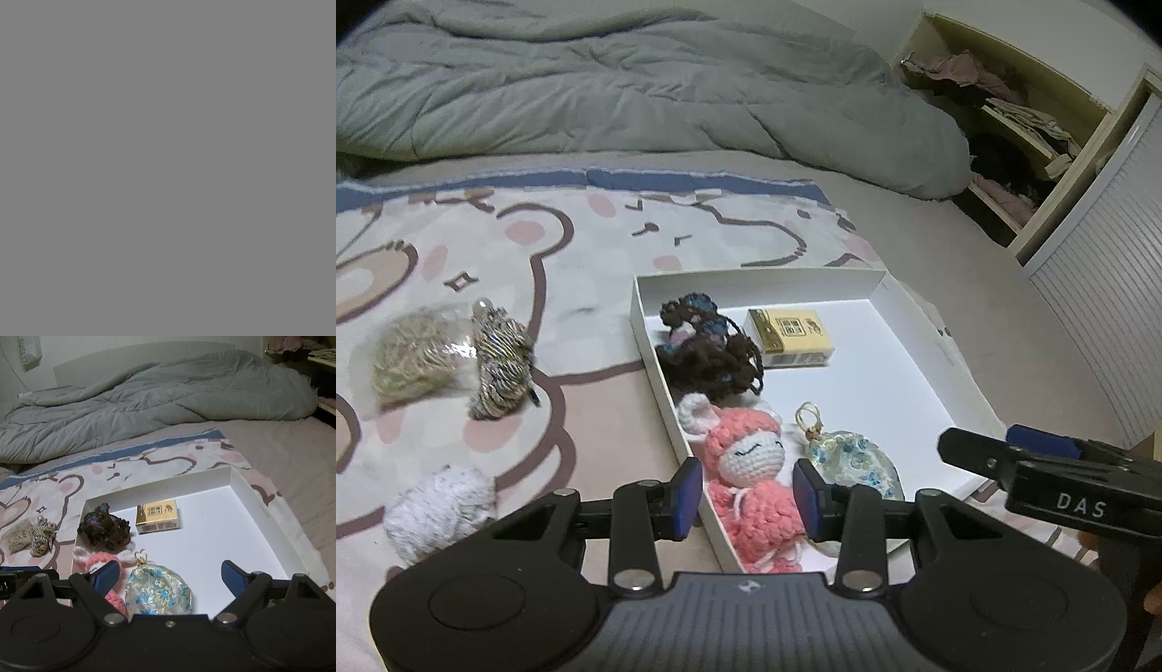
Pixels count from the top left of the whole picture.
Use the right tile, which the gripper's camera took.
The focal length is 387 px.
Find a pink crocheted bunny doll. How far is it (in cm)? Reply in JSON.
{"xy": [750, 465], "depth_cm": 24.2}
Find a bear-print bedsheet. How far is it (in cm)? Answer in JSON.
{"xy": [553, 244], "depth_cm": 34.9}
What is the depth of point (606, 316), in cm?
33.0
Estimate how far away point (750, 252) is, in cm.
45.3
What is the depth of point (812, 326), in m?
0.367
